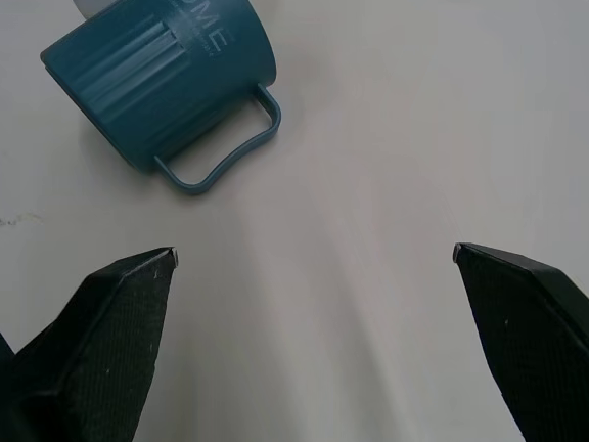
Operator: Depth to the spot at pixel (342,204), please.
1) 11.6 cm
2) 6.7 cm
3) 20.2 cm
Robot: 3) 20.2 cm
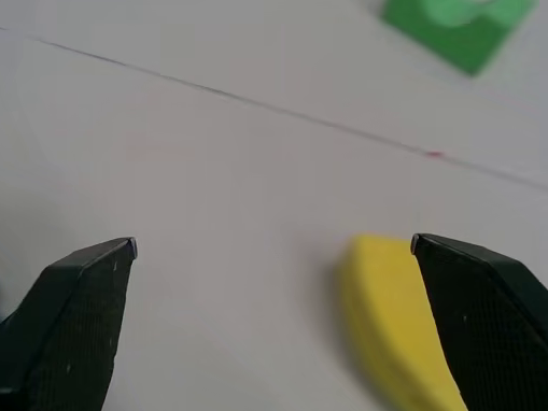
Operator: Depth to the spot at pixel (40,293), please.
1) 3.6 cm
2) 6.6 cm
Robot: 2) 6.6 cm
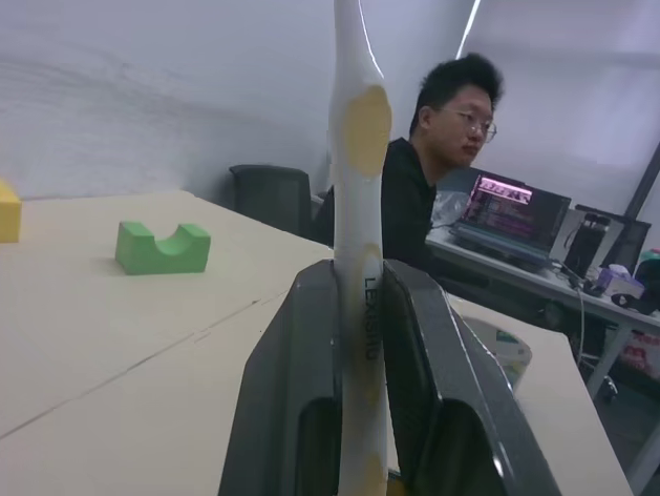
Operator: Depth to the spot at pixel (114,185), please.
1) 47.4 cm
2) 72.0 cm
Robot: 2) 72.0 cm
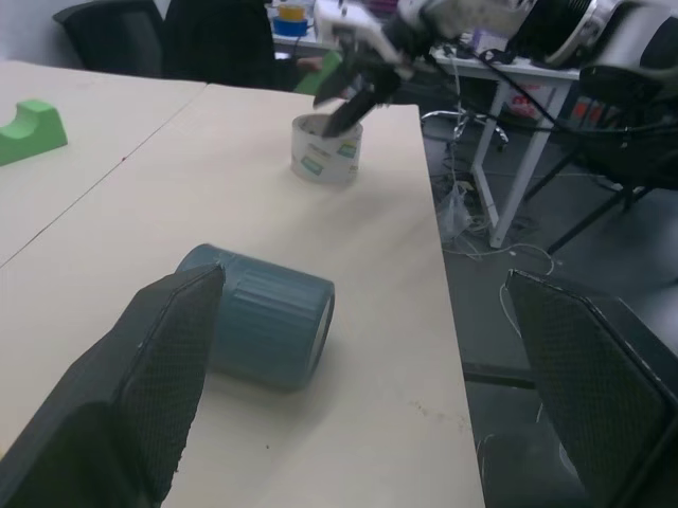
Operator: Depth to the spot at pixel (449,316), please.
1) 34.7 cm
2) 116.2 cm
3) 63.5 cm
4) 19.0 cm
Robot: 1) 34.7 cm
